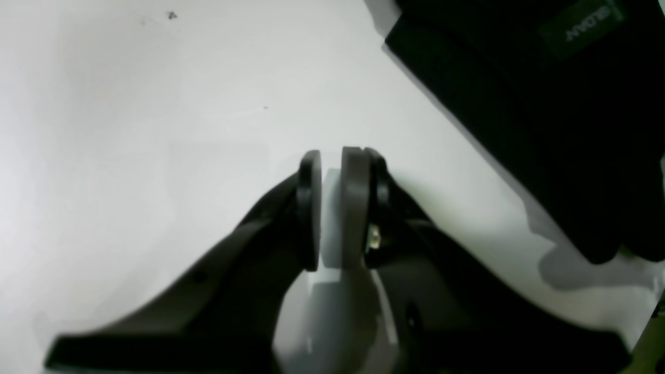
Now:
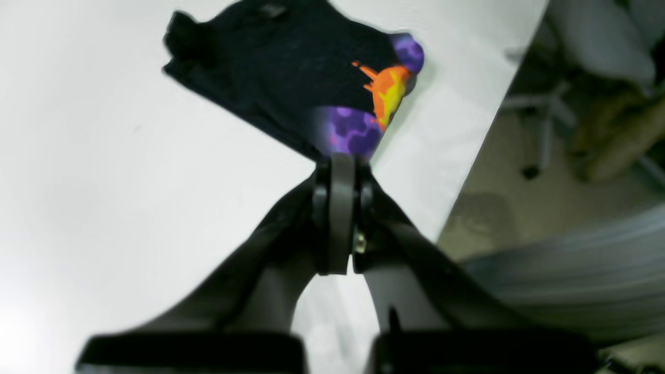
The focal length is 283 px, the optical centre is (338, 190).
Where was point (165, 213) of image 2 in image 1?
[172, 203]
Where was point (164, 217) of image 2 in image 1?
[166, 210]
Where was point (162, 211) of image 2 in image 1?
[167, 197]
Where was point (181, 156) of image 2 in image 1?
[234, 103]
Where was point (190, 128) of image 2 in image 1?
[267, 57]
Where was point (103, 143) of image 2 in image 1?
[102, 24]
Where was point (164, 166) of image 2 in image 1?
[198, 112]
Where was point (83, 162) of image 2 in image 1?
[53, 46]
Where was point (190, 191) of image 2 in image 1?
[228, 179]
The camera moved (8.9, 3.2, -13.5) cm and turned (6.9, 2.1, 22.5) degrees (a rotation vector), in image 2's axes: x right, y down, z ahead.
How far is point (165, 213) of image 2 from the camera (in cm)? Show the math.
Match in image 1: (172, 203)
Lens distortion: small
Corrected for the turn = (172, 203) rotated by (-6.9, -2.1, -22.5) degrees = (179, 306)
Shift in y = 306 − 213 = 93 px
Pixels from centre = 306 − 190 = 116 px
Depth = (focal length × move down − pixels from centre × move ahead) ÷ shift = (283 × 3.2 − 116 × (-13.5)) ÷ 93 = (905.6 − (-1566)) ÷ 93 = 2471.6 ÷ 93 = 26.6 cm
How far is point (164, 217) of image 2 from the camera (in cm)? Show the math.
Match in image 1: (166, 210)
Lens distortion: small
Corrected for the turn = (166, 210) rotated by (-6.9, -2.1, -22.5) degrees = (175, 315)
Shift in y = 315 − 217 = 98 px
Pixels from centre = 315 − 190 = 125 px
Depth = (focal length × move down − pixels from centre × move ahead) ÷ shift = (283 × 3.2 − 125 × (-13.5)) ÷ 98 = (905.6 − (-1687.5)) ÷ 98 = 2593.1 ÷ 98 = 26.5 cm
